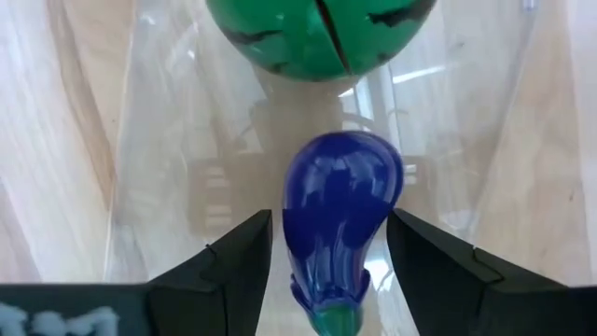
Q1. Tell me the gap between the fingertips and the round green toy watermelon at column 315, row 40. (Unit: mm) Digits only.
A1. 63

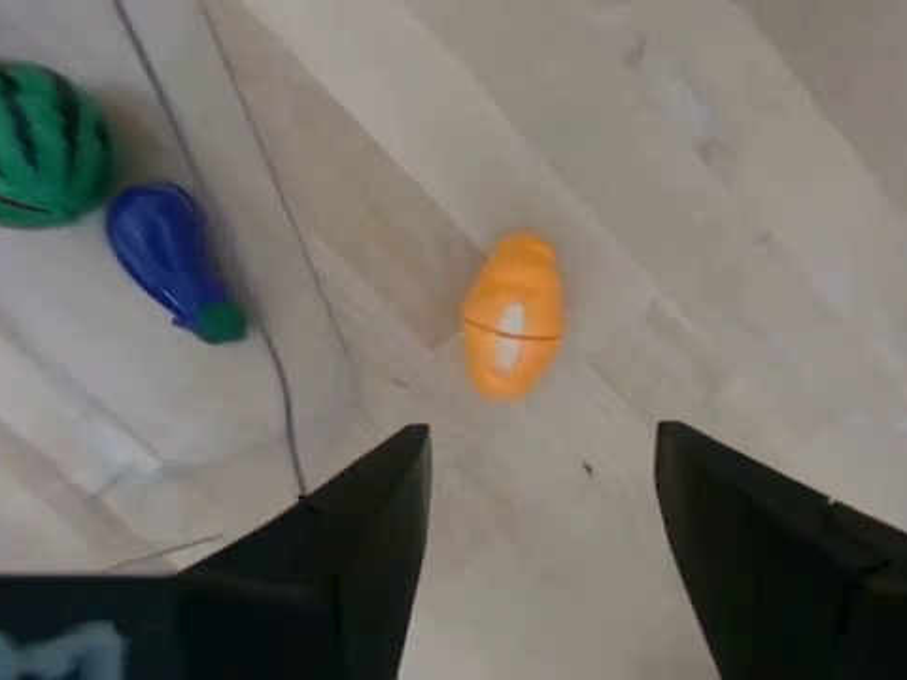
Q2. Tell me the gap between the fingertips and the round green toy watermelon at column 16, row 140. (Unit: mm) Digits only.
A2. 221

